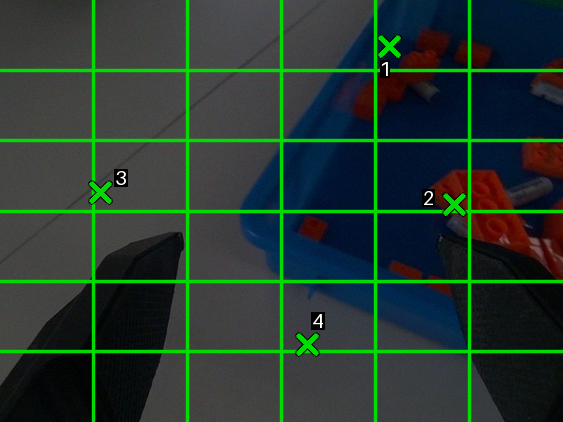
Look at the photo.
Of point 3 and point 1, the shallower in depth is point 3.
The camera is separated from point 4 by 0.21 m.
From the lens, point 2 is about 0.26 m away.
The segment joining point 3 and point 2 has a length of 0.25 m.
